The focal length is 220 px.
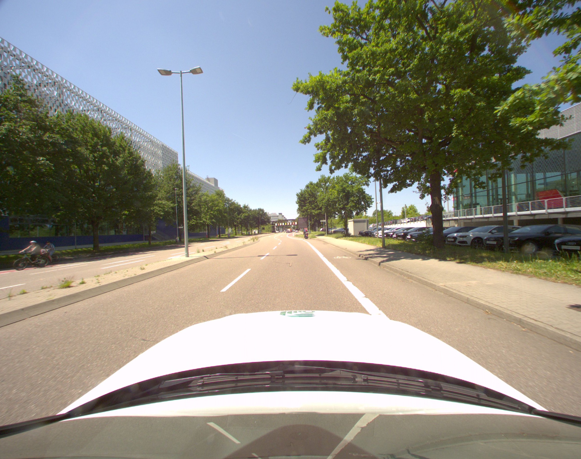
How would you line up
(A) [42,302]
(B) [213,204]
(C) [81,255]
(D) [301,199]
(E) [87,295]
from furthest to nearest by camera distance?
(B) [213,204] → (D) [301,199] → (C) [81,255] → (E) [87,295] → (A) [42,302]

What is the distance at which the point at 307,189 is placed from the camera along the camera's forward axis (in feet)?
165

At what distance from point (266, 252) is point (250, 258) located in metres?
3.07

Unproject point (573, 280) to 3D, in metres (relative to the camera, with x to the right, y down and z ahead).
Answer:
(5.97, 1.11, 4.66)

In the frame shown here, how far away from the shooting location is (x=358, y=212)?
2878 cm

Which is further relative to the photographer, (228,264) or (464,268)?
(228,264)

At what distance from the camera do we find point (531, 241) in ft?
31.9

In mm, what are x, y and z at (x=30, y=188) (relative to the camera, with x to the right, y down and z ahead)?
(-21284, -3140, 17549)

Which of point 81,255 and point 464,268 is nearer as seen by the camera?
point 464,268

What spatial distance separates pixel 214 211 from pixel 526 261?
62809 millimetres

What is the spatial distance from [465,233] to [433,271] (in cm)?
829

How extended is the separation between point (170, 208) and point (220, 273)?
140 ft

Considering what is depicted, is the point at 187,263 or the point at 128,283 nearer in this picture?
the point at 128,283

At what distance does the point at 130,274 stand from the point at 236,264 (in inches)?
151

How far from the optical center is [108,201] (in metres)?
28.5

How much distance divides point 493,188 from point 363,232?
3666 cm

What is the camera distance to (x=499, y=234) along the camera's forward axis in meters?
10.5

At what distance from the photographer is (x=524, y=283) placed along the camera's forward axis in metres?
4.84

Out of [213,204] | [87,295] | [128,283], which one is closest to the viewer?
[87,295]

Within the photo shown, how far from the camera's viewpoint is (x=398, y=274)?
700 cm

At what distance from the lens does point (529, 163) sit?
7.99 m

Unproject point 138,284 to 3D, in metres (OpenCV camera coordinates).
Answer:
(-4.66, 1.64, 6.48)

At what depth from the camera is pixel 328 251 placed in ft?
49.4
